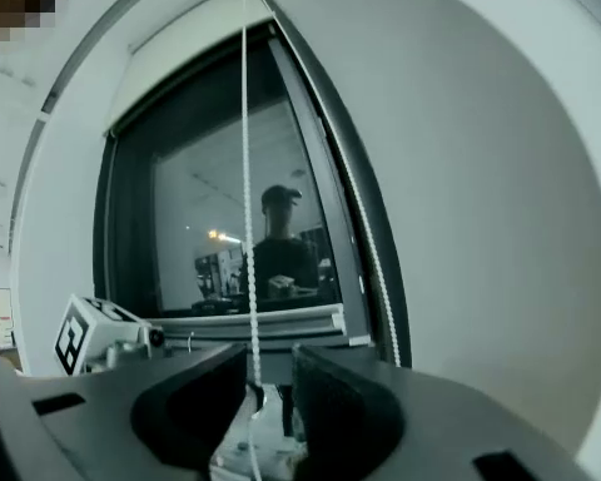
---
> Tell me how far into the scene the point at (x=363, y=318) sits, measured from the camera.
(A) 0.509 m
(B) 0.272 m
B
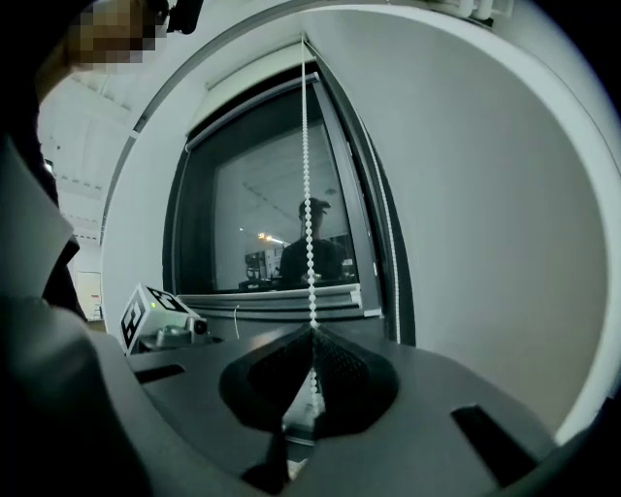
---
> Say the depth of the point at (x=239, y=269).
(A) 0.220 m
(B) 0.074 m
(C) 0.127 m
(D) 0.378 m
D
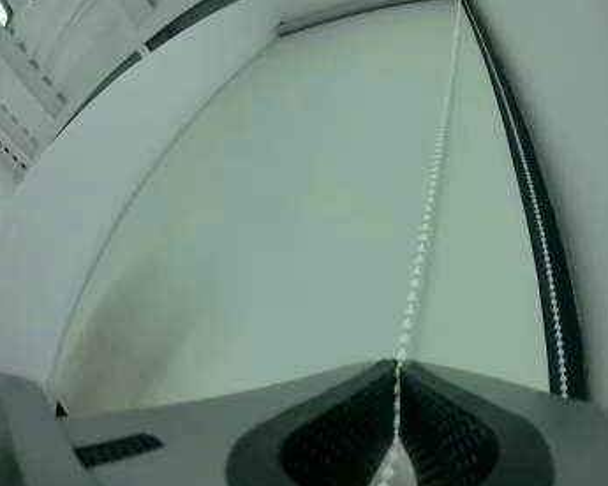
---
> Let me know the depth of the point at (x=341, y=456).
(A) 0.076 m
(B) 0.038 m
A
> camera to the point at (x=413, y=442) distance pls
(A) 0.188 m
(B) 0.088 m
B
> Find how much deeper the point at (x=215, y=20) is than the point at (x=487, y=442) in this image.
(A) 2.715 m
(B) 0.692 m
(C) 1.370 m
B
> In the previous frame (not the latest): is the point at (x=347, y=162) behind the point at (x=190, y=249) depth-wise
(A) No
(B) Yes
A
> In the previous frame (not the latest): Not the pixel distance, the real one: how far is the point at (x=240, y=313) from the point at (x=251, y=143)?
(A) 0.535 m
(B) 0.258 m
A
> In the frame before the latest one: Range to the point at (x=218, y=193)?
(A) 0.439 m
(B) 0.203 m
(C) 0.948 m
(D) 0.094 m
A
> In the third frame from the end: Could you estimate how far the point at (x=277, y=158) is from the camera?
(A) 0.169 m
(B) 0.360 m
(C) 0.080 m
B
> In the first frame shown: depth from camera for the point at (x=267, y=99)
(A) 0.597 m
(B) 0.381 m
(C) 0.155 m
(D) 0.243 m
B
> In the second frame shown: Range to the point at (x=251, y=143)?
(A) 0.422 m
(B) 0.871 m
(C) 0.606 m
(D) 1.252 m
A
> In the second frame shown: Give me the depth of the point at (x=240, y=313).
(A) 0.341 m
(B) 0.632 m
A
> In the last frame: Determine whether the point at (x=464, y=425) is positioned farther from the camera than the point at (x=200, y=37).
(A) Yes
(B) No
B
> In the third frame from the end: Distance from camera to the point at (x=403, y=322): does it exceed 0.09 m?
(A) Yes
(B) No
A
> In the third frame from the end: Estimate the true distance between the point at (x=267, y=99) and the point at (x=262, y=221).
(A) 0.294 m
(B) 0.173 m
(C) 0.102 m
A
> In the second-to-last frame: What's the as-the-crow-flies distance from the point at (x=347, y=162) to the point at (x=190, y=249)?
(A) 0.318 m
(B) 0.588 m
B
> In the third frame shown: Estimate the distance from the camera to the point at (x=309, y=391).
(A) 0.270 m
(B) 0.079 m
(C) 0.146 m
B
